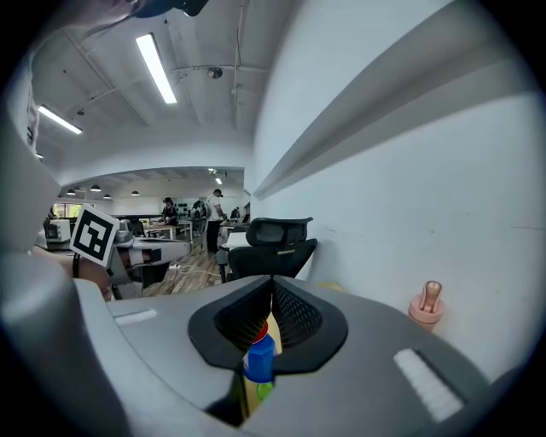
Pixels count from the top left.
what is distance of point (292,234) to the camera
542 millimeters

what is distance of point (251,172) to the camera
2808 millimeters

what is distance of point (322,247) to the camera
716 millimeters

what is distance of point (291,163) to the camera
1016 millimeters

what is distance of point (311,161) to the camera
811 millimeters

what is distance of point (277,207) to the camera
1575 millimeters

